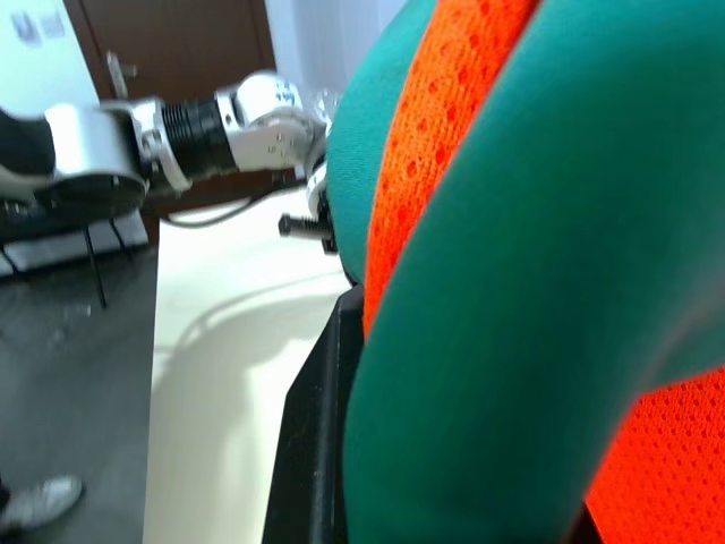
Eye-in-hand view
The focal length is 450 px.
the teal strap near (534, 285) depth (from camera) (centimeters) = 5
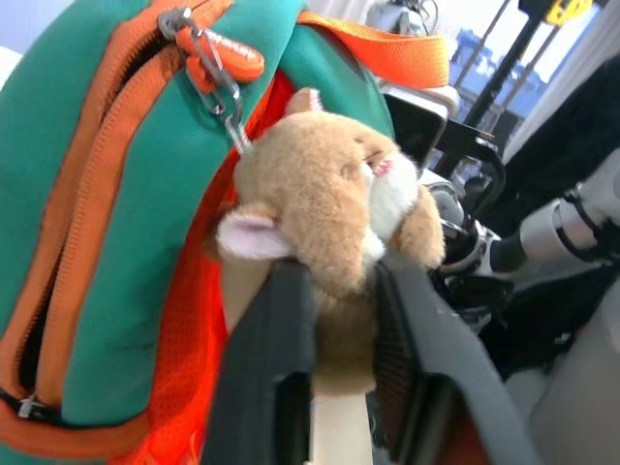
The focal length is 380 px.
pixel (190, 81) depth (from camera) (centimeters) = 10
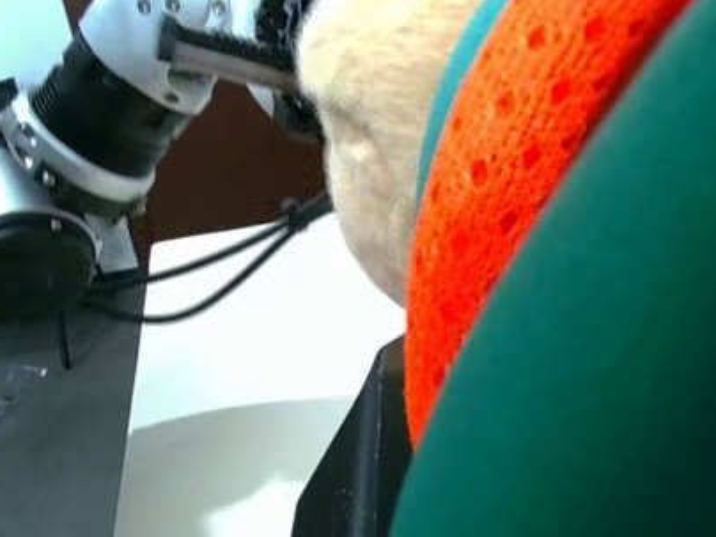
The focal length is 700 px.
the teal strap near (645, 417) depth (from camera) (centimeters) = 5
